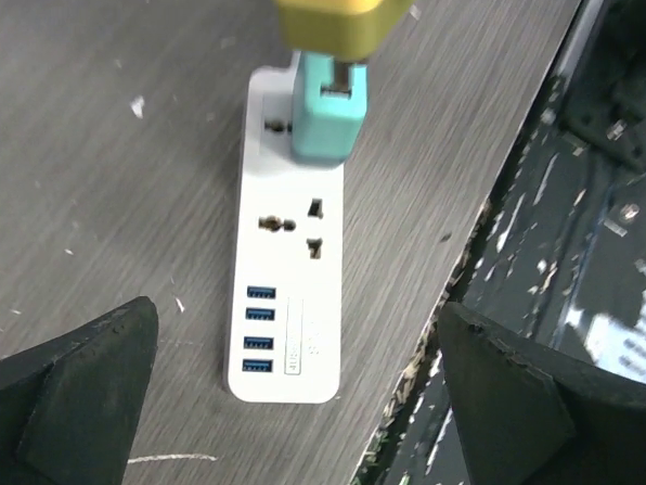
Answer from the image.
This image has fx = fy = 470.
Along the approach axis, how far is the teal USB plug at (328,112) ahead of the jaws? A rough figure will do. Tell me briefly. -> 0.08 m or so.
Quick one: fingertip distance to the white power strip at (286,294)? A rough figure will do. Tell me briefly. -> Distance is 0.06 m.
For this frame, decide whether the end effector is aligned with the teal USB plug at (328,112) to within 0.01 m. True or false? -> false
